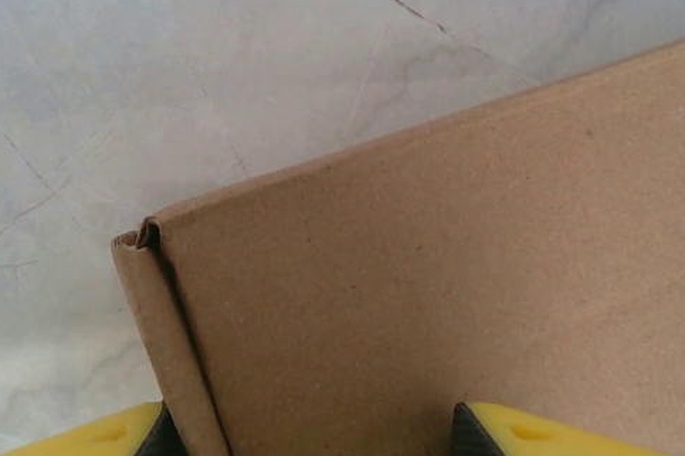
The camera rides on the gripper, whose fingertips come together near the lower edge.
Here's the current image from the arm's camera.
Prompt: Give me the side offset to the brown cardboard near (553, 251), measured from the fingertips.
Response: 4.5 cm right.

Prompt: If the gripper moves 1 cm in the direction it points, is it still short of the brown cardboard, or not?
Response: Yes.

